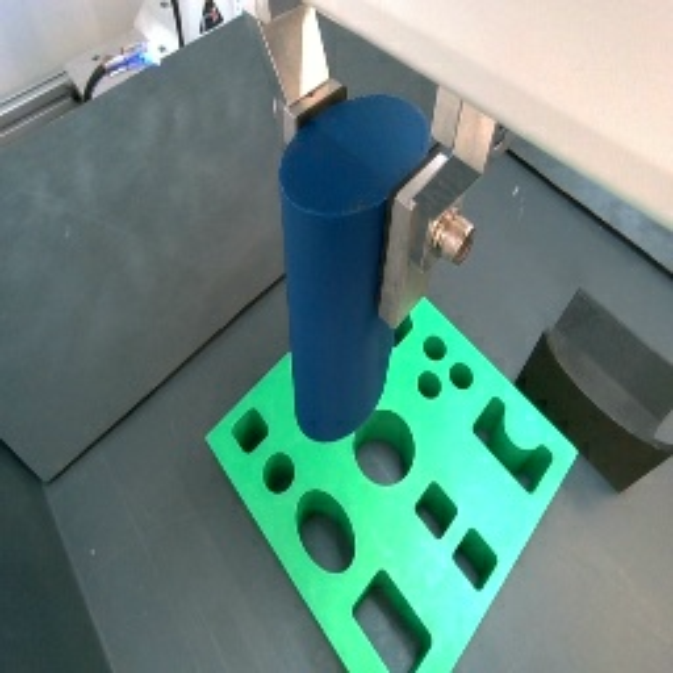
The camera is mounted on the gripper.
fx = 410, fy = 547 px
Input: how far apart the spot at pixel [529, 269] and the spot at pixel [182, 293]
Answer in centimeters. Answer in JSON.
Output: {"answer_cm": 40.2}
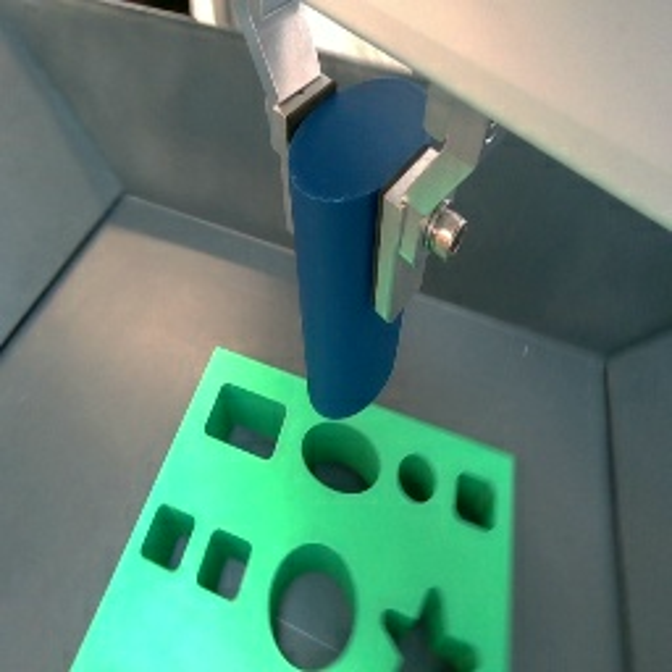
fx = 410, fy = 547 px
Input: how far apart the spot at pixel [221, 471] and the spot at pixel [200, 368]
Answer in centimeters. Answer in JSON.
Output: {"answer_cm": 11.4}
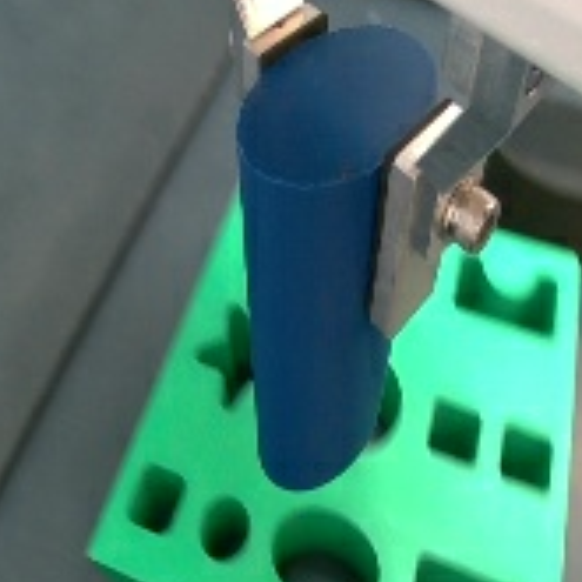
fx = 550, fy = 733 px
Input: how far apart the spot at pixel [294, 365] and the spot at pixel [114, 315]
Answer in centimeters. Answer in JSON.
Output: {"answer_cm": 29.3}
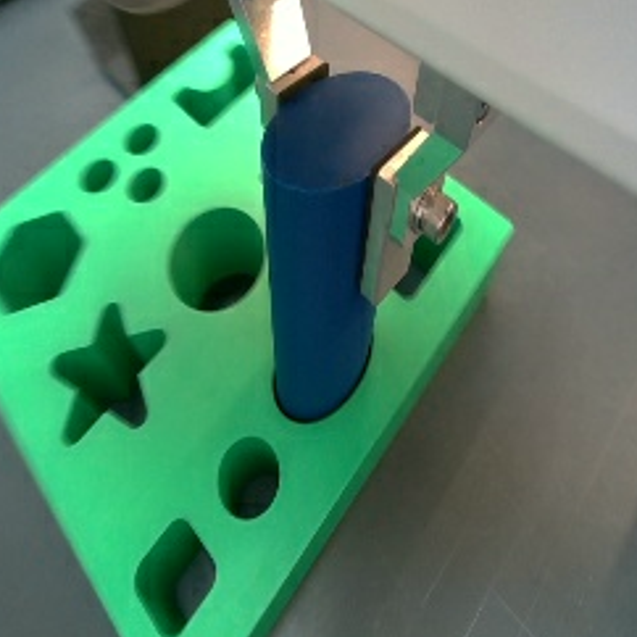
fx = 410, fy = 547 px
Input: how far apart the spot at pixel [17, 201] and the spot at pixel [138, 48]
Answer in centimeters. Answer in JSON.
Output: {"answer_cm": 12.1}
